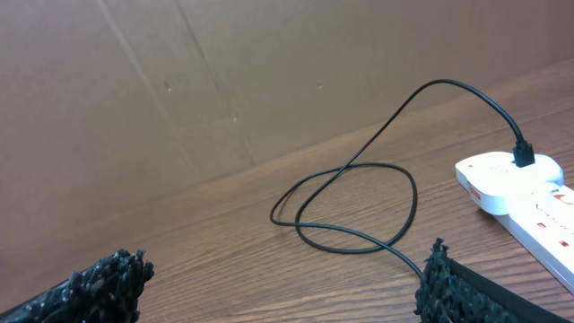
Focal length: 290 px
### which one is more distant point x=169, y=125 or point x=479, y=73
Of the pair point x=169, y=125 and point x=479, y=73, the one farther out is point x=169, y=125.

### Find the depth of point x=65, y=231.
The distance between the lens and point x=65, y=231 is 77.9 centimeters.

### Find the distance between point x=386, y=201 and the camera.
From where the picture was taken, point x=386, y=201 is about 38.1 centimeters away.

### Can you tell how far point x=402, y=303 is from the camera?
Judging by eye, point x=402, y=303 is 25.6 centimeters from the camera.

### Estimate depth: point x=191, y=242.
The camera sees point x=191, y=242 at a depth of 48.1 centimeters.

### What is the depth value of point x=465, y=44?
The estimated depth of point x=465, y=44 from the camera is 52.7 centimeters.

